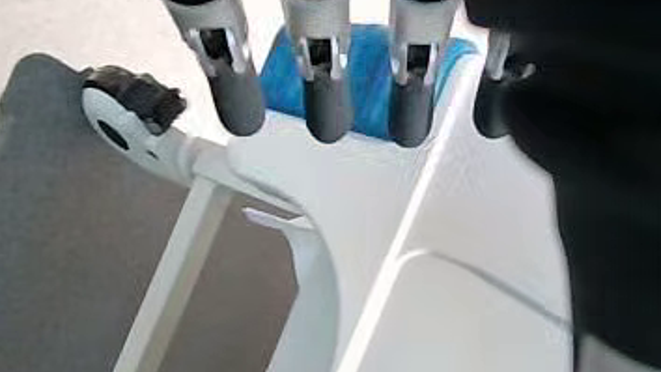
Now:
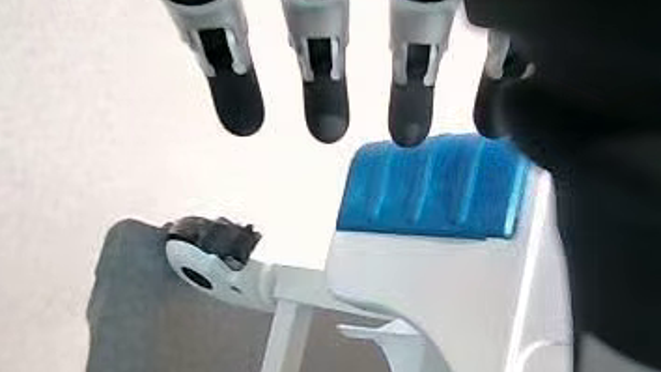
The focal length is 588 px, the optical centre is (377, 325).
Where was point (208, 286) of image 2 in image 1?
[123, 146]
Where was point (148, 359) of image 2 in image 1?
[49, 208]
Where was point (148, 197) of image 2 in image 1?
[69, 33]
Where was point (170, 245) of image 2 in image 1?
[88, 93]
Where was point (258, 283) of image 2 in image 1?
[177, 153]
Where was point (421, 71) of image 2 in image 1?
on the gripper
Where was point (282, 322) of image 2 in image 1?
[197, 198]
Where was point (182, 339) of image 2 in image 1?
[88, 194]
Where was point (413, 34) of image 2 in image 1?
on the gripper
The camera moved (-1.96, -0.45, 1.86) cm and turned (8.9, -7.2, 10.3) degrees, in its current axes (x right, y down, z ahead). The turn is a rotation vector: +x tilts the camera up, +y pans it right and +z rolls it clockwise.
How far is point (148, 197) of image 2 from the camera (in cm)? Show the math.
Same point in image 1: (69, 33)
Lens distortion: small
Without the rotation = (69, 33) rotated by (-8.9, 7.2, -10.3) degrees = (137, 198)
Disparity in x = 137 − 148 = -11 px
Pixels from centre = 137 − 377 = -240 px
Depth = (focal length × move right − pixels from centre × move ahead) ÷ disparity = (588 × (-1.96) − (-240) × 1.86) ÷ (-11) = (-1152.48 − (-446.4)) ÷ (-11) = -706.08 ÷ (-11) = 64.2 cm
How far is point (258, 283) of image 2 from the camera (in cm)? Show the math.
Same point in image 1: (177, 153)
Lens distortion: small
Without the rotation = (177, 153) rotated by (-8.9, 7.2, -10.3) degrees = (243, 282)
Disparity in x = 243 − 258 = -15 px
Pixels from centre = 243 − 377 = -134 px
Depth = (focal length × move right − pixels from centre × move ahead) ÷ disparity = (588 × (-1.96) − (-134) × 1.86) ÷ (-15) = (-1152.48 − (-249.24)) ÷ (-15) = -903.24 ÷ (-15) = 60.2 cm
